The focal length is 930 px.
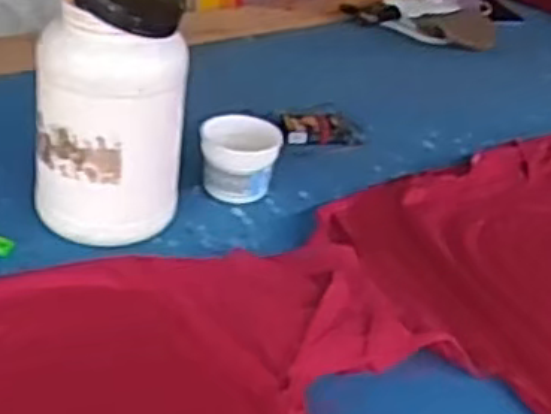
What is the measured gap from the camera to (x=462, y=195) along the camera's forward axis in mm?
1130

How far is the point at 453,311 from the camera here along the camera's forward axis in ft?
3.071

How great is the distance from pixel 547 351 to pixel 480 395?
9.2cm

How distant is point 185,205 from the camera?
1071 millimetres

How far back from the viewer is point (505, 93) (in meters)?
1.467

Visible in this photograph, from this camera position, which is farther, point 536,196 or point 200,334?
point 536,196

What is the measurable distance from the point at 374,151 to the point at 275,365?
1.561 feet

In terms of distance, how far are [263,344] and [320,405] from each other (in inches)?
2.85

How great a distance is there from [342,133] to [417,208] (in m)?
0.192

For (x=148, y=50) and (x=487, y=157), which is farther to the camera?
(x=487, y=157)

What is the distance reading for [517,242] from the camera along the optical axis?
3.474 ft

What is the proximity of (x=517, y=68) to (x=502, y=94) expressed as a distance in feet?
0.498

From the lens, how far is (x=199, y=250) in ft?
3.287

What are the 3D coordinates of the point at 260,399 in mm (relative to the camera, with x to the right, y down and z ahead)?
(-13, 161, 788)

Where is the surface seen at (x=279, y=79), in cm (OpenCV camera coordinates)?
(0.6, -18.2, 132.2)

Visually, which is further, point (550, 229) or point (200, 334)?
point (550, 229)

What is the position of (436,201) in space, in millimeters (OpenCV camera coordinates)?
(192, -8, 1113)

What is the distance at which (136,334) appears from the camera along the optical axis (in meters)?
0.843

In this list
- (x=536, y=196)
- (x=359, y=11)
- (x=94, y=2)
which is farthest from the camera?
(x=359, y=11)

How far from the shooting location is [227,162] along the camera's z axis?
3.476 feet

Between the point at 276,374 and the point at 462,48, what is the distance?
0.954 m

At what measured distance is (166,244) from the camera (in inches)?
39.51

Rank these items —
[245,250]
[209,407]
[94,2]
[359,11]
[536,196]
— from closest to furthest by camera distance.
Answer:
[209,407] → [94,2] → [245,250] → [536,196] → [359,11]
